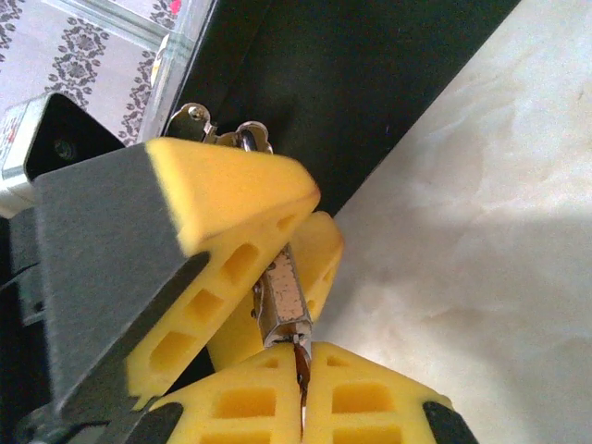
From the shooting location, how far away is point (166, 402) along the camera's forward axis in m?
0.064

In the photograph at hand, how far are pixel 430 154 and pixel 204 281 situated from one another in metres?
0.098

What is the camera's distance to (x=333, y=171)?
0.154 m

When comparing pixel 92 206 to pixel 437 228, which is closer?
pixel 92 206

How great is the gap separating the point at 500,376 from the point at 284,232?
0.067 meters

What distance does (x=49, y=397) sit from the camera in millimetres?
76

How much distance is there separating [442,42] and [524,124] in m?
0.040

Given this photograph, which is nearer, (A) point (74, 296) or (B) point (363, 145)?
(A) point (74, 296)

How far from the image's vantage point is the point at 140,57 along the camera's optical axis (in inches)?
28.84

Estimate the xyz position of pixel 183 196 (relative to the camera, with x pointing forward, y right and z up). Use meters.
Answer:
(0.073, -0.023, 0.006)

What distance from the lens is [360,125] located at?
13.9cm

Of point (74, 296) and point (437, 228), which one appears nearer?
point (74, 296)

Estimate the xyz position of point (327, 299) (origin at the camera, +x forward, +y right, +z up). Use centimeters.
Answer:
(16.5, 1.4, -3.3)

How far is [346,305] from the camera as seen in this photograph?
6.04 inches

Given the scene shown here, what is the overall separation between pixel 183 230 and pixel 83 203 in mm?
29

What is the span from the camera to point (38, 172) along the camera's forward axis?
4.81 inches

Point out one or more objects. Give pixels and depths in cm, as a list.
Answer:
- key (301, 367): 7.7 cm
- padlock (279, 300): 8.7 cm
- dark box (351, 83): 12.5 cm

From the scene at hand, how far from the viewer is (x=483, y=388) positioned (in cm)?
9.6
